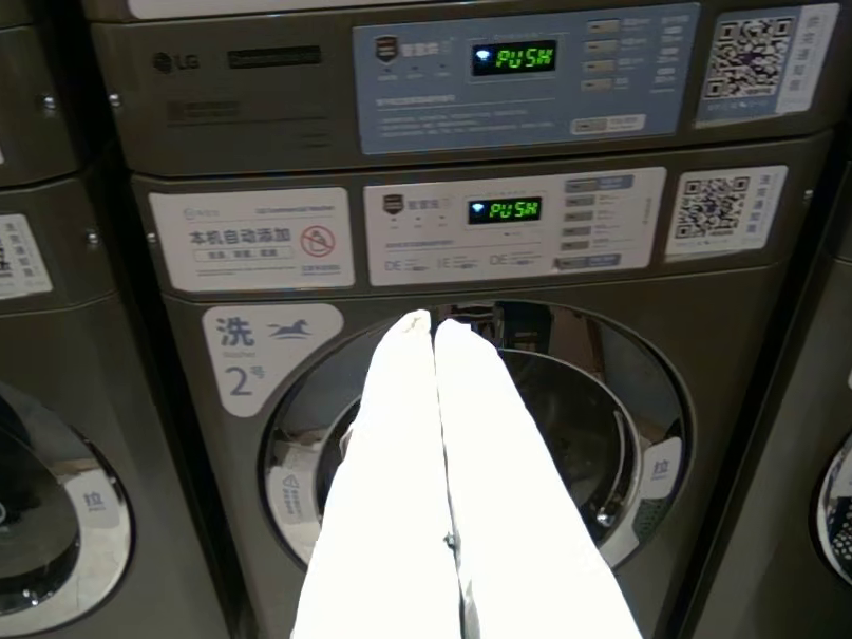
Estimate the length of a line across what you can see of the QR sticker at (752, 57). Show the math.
Real span ≈ 6.8 cm
Endpoints: (710, 60), (787, 55)
Span in pixels = √((787 − 710)² + (60 − 55)²) = 77 px
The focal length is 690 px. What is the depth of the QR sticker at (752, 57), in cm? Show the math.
Depth = focal length × real span ÷ span in pixels = 690 × 6.8 ÷ 77 = 60.9 cm
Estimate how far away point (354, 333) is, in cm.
74.3
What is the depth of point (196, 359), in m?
0.777
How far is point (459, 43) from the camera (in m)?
0.566
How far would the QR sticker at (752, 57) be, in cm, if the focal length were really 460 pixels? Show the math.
Depth = focal length × real span ÷ span in pixels = 460 × 6.8 ÷ 77 = 40.6 cm
